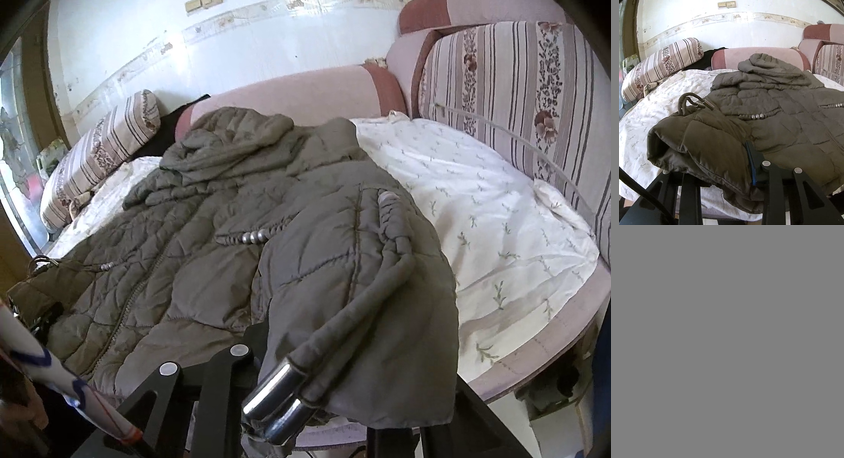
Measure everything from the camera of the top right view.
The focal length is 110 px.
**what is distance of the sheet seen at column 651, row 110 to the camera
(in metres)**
It's about 0.342 m away.

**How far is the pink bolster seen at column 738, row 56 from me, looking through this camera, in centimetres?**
About 66.5 cm.

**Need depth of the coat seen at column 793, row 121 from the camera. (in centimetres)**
That's 17.9 cm.

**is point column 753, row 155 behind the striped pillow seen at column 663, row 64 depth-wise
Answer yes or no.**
No.

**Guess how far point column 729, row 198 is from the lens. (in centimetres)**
The depth is 7.2 cm.

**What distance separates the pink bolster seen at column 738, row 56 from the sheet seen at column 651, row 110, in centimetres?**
~62.1 cm

